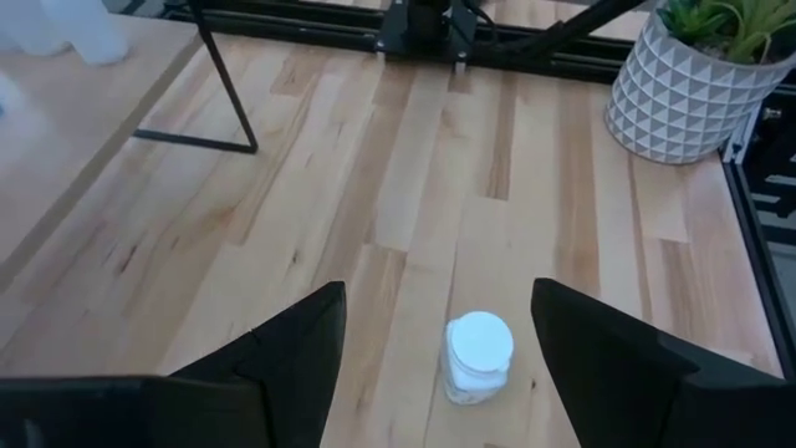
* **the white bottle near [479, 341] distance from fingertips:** 15.9 centimetres
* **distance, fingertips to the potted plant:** 39.3 centimetres
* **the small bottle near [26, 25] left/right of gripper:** Left
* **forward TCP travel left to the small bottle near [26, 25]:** 22.7 centimetres
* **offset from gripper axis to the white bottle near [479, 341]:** Right: 3.8 centimetres and down: 9.8 centimetres
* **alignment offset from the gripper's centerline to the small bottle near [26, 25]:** Left: 28.5 centimetres and up: 9.5 centimetres
